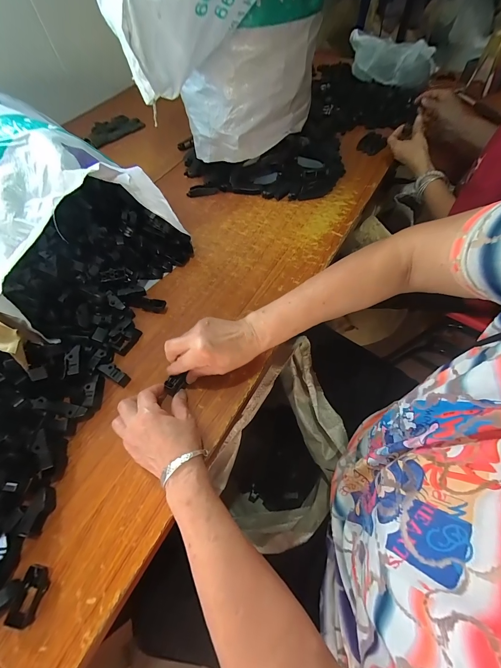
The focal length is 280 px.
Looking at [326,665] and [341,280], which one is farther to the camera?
[341,280]

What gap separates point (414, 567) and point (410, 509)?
0.128 feet

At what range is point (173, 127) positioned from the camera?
0.72m

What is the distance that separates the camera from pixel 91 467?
36.9 cm

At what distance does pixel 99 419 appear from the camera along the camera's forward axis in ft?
1.33

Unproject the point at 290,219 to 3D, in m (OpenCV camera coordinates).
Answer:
(0.087, -0.252, 0.612)

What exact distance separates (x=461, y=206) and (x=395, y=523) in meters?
0.52

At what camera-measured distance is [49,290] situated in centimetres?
44.7

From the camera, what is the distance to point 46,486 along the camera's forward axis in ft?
1.15

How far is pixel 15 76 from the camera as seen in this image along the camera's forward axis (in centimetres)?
94.7

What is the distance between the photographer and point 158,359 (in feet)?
1.50

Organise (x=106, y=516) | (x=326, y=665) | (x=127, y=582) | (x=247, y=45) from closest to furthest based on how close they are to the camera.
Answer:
(x=326, y=665) < (x=127, y=582) < (x=106, y=516) < (x=247, y=45)

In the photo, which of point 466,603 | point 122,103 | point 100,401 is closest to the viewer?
point 466,603

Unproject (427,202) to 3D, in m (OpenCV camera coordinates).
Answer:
(0.409, -0.302, 0.641)

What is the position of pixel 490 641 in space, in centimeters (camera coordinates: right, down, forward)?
(12.0, 15.3, 13.9)

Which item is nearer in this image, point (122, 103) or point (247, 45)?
point (247, 45)

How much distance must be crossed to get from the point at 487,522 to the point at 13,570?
463 millimetres

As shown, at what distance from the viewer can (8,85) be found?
38.33 inches

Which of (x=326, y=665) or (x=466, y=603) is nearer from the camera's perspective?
(x=466, y=603)

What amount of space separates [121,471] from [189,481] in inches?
4.80

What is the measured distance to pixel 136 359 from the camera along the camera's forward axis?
1.490 ft

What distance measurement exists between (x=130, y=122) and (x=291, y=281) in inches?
31.76

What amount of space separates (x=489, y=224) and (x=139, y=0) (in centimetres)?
44.7
